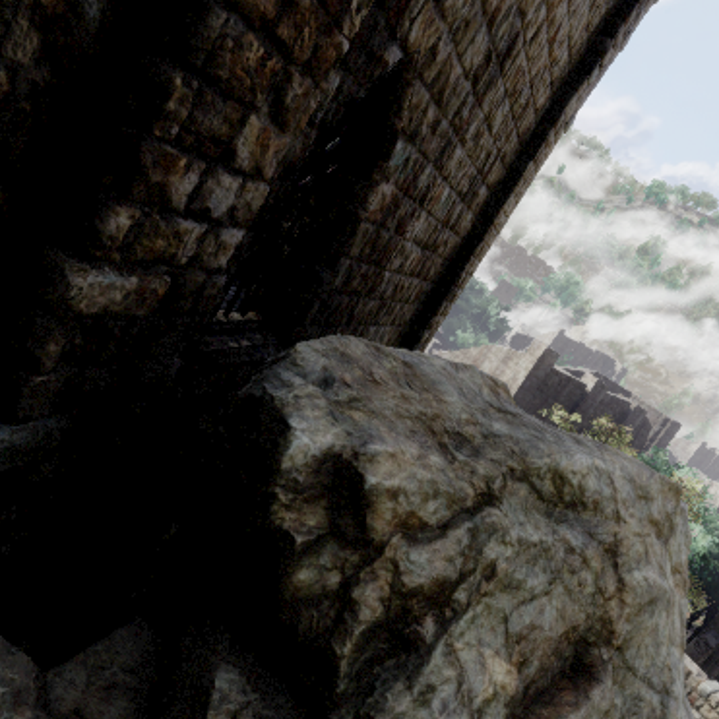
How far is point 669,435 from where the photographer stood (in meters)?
50.6

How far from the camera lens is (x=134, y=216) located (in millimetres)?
3119

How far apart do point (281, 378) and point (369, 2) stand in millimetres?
2309

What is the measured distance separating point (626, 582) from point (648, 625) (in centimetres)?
73

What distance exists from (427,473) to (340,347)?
1043 millimetres

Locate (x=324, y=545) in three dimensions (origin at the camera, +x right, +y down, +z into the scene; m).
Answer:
(-0.19, 1.06, 3.48)

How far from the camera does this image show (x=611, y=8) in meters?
10.5

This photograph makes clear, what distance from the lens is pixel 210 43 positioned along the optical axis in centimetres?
286

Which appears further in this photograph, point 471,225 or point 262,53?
point 471,225

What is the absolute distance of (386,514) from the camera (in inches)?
141

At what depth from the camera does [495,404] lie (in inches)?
217

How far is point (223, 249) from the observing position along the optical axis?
13.3 feet

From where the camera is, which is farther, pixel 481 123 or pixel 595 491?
pixel 481 123

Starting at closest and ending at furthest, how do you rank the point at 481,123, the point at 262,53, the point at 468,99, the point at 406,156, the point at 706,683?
the point at 262,53, the point at 406,156, the point at 468,99, the point at 481,123, the point at 706,683

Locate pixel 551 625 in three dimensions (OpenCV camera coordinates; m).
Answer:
(1.52, 2.10, 4.77)

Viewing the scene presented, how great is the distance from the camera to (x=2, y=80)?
252cm

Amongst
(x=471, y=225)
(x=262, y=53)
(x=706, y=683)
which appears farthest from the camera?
(x=706, y=683)

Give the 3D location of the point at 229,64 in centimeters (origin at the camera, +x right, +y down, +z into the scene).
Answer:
(-62, -141, 305)

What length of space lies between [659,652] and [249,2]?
22.1 ft

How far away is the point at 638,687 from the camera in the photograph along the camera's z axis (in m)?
5.86

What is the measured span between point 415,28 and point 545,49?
178 inches

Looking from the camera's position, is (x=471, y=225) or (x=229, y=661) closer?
(x=229, y=661)

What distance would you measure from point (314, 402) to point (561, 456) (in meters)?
2.49
